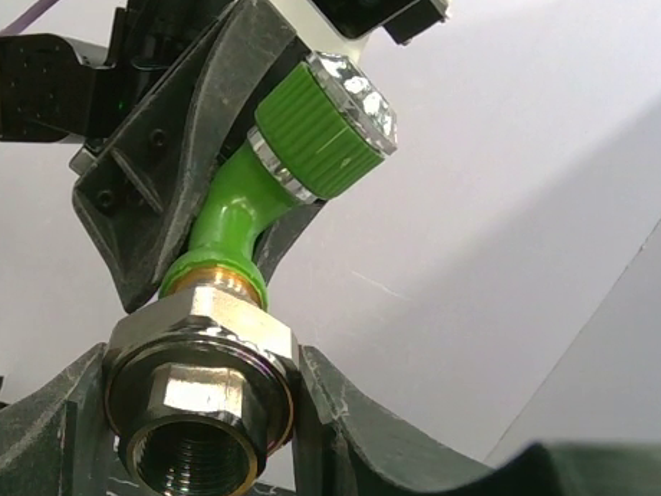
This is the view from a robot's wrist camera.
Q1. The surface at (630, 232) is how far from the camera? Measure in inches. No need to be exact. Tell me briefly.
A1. Looks like 36 in.

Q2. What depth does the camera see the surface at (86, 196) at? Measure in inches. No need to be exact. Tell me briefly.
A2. Close to 9 in.

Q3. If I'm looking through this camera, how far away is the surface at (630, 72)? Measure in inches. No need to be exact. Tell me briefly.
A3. Close to 32 in.

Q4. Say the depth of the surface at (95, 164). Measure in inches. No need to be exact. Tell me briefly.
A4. I'd say 9 in.

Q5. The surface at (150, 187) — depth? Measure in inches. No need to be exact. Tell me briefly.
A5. Maybe 8 in.

